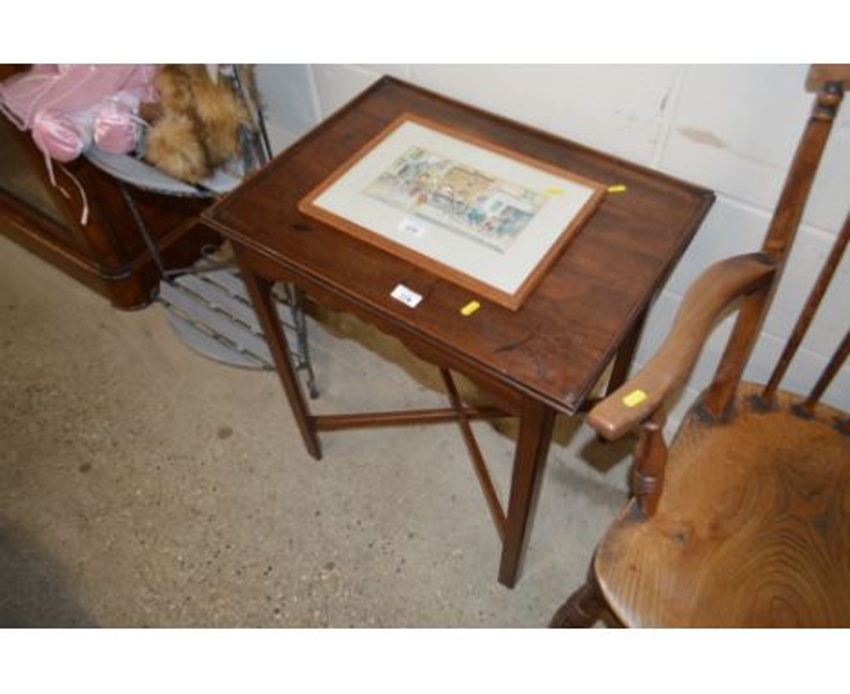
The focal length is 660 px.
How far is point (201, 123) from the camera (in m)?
1.197
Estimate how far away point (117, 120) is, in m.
1.232
